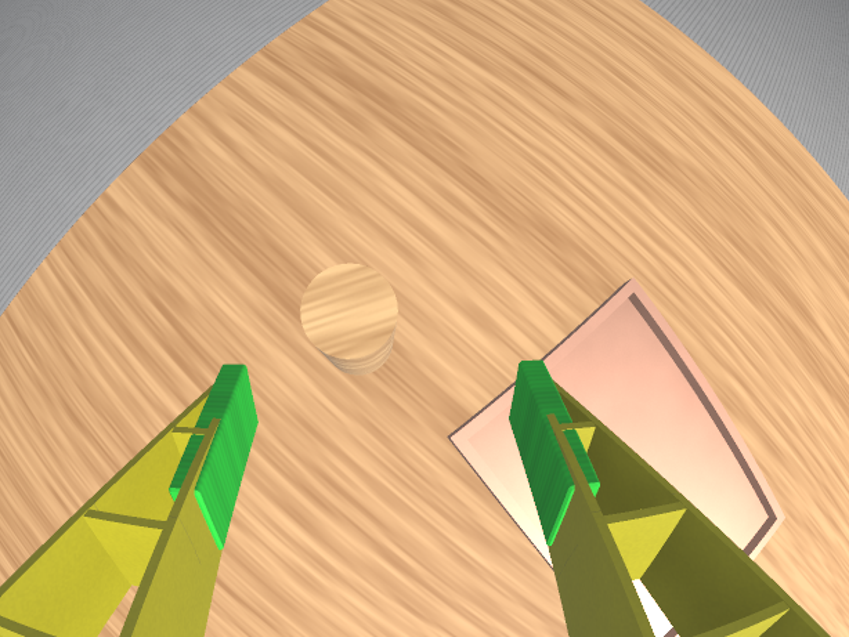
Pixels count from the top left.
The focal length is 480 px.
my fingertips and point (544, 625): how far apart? 203 millimeters
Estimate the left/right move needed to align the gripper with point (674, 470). right by 166 millimeters
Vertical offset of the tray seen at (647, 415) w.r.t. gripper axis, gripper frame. down by 92 millimeters
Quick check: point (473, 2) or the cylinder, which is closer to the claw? the cylinder
